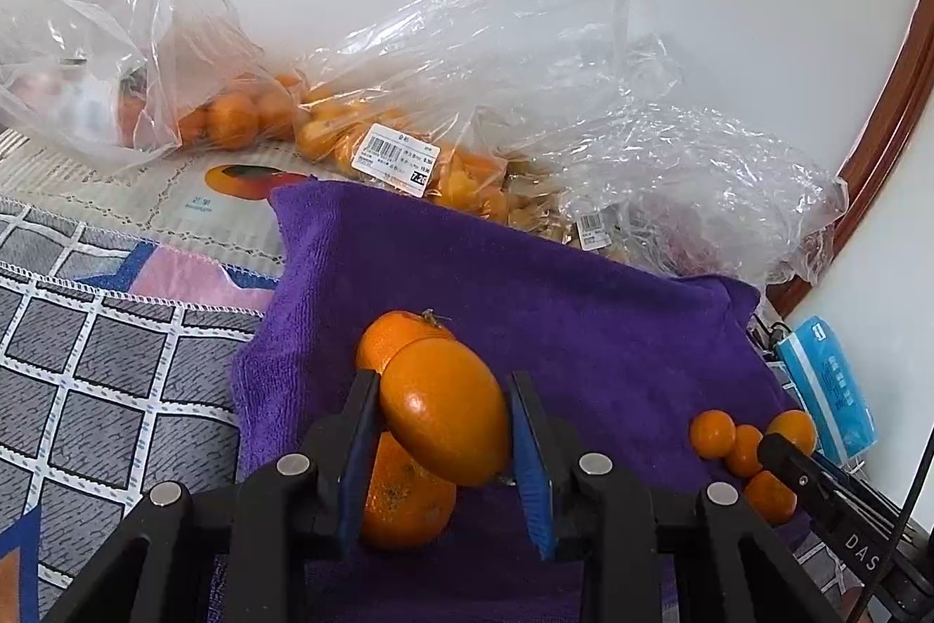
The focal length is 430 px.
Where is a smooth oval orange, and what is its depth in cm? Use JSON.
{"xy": [440, 398], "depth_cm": 9.8}
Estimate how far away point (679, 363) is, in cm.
28.2
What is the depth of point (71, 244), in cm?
16.1
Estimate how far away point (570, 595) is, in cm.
11.0
